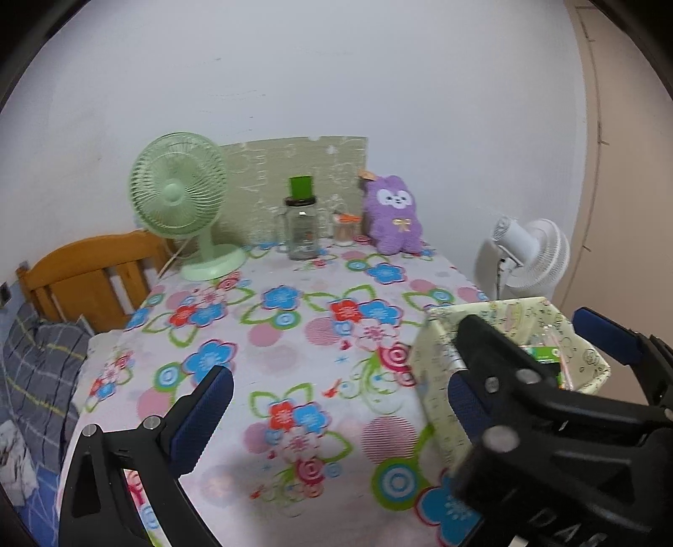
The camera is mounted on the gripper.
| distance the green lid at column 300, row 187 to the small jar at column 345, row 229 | 0.166 m |
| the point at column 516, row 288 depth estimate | 0.685 m |
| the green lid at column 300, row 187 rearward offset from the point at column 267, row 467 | 0.311 m |
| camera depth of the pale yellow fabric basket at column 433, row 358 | 0.231 m |
